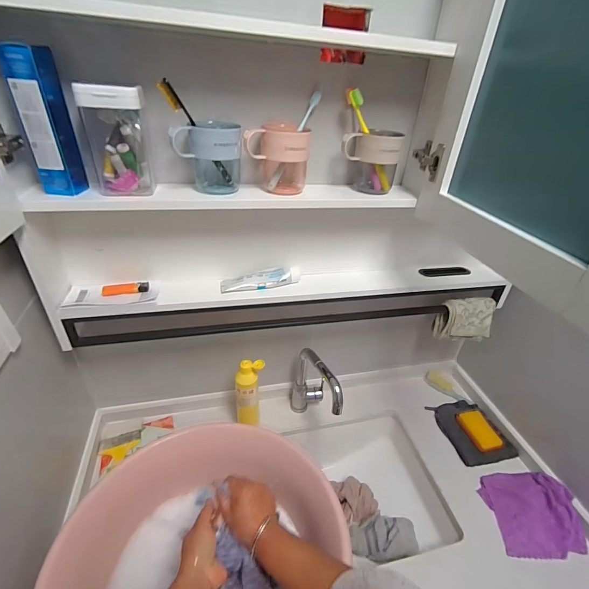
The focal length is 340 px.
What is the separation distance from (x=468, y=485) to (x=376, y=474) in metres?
0.23

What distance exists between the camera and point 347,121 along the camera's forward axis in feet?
2.08

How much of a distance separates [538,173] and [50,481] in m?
0.94

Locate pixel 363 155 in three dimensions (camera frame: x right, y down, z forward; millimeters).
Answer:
(124, -250, 615)

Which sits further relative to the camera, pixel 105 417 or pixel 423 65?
pixel 105 417

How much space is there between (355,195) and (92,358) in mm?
747

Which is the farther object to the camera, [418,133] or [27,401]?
[418,133]

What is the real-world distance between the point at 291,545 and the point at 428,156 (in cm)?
65.6

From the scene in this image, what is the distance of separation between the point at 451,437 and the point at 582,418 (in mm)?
286

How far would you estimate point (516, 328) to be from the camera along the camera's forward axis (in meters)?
0.85

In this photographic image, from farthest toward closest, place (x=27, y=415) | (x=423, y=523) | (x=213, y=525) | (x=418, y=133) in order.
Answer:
1. (x=423, y=523)
2. (x=418, y=133)
3. (x=27, y=415)
4. (x=213, y=525)

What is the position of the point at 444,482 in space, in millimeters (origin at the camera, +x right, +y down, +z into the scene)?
(355, 444, 773)

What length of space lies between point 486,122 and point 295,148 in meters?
0.29

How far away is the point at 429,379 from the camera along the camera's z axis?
1.04 m

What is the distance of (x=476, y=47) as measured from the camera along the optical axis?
18.94 inches

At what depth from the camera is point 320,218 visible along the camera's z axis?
84.5cm

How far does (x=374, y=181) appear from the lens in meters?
0.65

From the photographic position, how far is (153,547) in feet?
1.95

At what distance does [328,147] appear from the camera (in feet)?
2.16

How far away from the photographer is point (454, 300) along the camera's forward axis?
827mm

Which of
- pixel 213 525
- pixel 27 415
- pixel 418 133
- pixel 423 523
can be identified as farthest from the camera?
pixel 423 523

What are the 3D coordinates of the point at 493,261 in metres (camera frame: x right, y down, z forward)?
(0.278, -0.045, 0.468)

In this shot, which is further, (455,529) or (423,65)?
(455,529)
